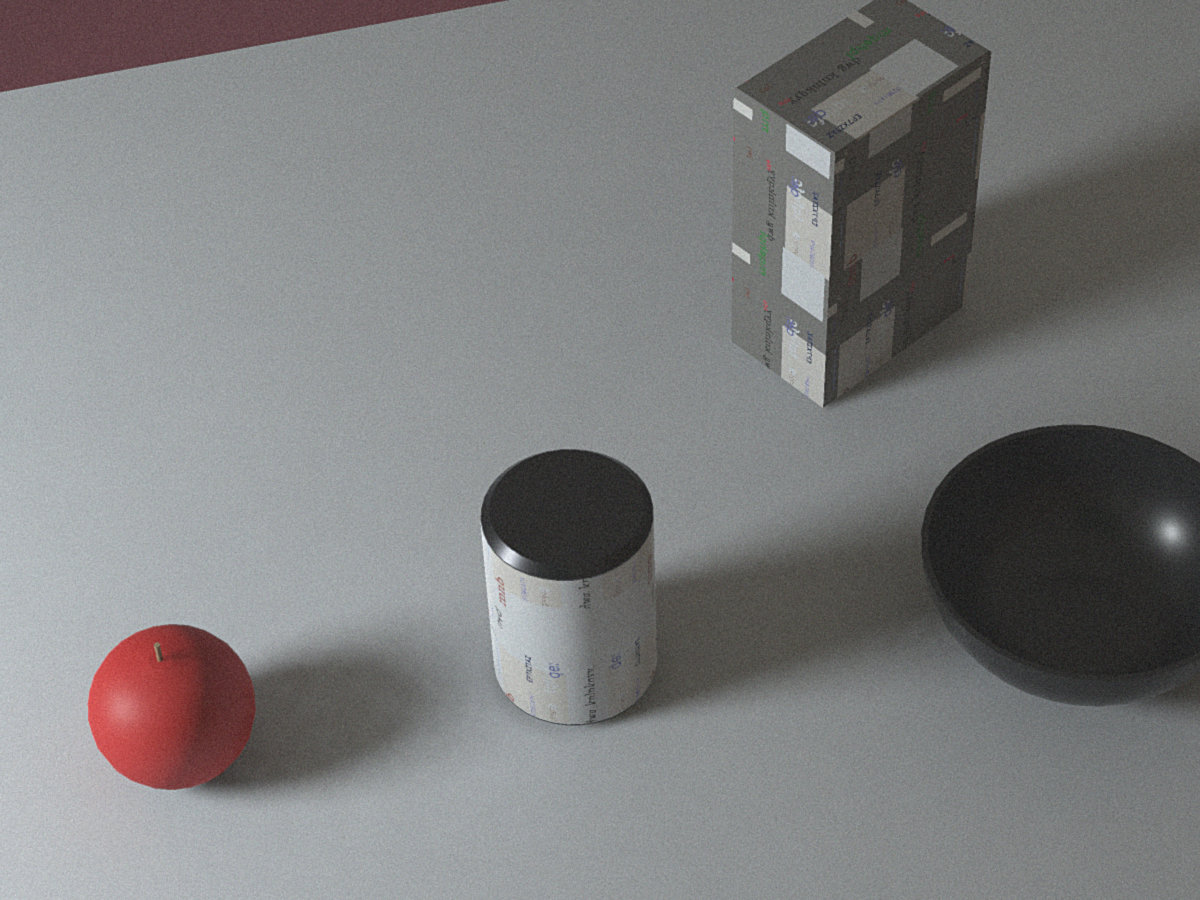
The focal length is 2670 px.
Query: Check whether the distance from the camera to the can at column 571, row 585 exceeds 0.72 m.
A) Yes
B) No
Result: A
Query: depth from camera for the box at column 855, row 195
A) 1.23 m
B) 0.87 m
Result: A
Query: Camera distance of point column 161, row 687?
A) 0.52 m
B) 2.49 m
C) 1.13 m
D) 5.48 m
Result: C
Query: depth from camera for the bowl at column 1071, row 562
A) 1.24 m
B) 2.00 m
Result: A
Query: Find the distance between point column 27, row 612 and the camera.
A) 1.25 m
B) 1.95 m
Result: A
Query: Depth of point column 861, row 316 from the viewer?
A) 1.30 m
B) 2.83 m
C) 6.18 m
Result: A
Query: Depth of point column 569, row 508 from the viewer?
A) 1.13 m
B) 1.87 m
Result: A
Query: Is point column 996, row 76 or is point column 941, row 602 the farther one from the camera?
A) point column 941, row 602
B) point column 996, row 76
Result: B
